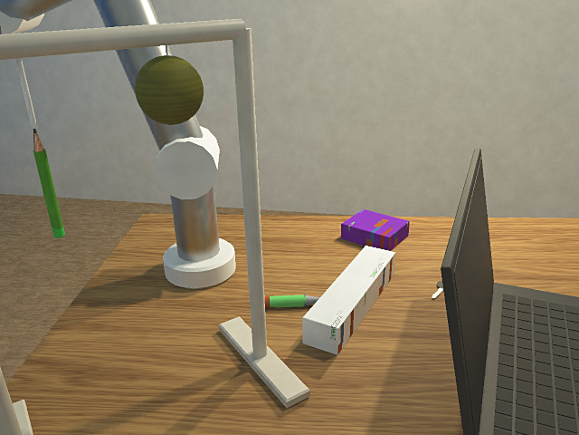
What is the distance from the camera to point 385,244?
0.830 meters

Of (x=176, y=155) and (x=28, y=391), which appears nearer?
(x=28, y=391)

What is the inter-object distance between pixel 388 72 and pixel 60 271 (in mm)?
2031

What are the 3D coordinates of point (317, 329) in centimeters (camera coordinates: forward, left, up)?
(60.9, -3.4, -13.3)

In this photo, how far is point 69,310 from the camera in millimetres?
707

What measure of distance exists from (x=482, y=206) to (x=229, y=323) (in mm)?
349

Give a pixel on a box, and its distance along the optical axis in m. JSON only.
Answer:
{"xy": [374, 230], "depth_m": 0.844}

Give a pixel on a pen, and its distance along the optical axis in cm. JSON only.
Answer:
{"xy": [48, 187], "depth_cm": 40.2}

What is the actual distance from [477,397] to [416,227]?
462 millimetres

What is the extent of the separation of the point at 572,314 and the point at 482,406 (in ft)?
0.738

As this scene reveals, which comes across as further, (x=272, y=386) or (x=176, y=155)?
(x=176, y=155)

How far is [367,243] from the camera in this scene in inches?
33.51

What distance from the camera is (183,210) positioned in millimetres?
719

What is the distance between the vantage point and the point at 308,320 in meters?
0.612

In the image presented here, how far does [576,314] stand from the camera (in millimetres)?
653

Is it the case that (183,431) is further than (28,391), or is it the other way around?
(28,391)

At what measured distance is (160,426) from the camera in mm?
519

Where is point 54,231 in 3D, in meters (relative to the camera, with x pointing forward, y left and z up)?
(0.418, 0.191, -0.011)

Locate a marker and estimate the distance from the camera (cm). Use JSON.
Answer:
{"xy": [289, 301], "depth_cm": 69.4}

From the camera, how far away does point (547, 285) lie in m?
0.738
